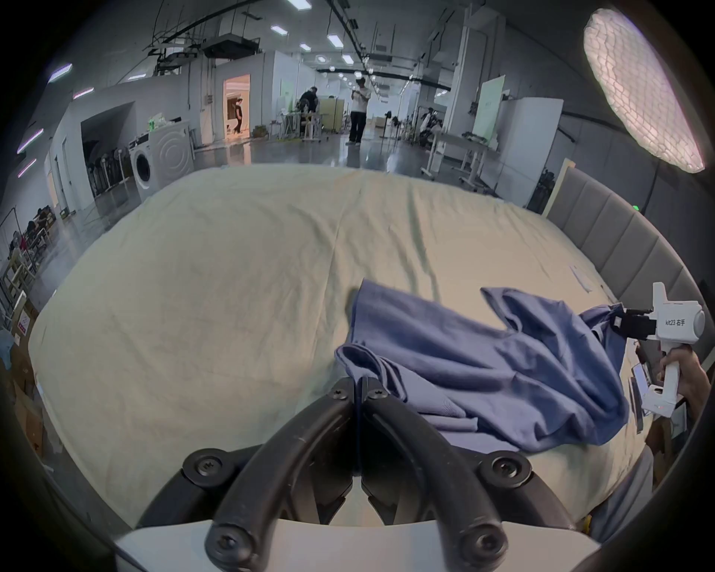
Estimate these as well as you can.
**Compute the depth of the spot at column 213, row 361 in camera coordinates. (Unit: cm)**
20.1 centimetres

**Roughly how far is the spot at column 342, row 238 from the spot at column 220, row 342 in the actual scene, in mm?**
274 millimetres

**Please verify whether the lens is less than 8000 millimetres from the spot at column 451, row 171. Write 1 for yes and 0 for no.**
1

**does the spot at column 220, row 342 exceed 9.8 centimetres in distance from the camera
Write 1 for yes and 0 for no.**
1

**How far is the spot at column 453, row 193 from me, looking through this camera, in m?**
0.743 metres

